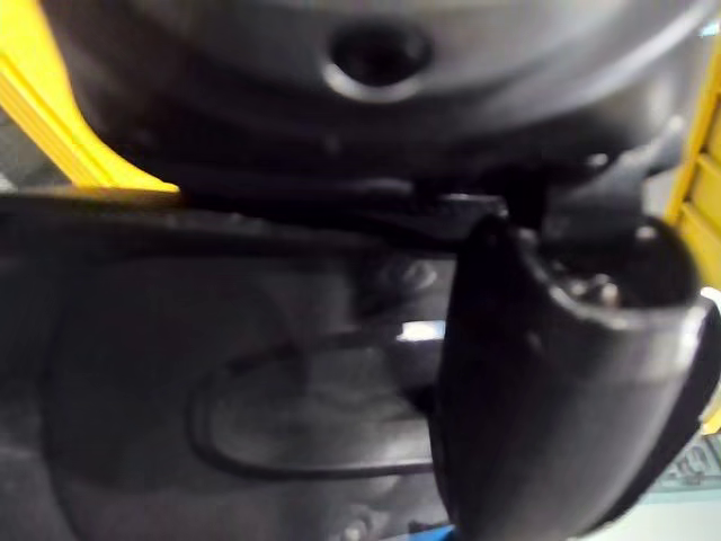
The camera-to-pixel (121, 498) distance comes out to 8.7 centimetres.
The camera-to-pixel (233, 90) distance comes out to 4.4 centimetres.
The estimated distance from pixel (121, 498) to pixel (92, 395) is 3.2 centimetres.
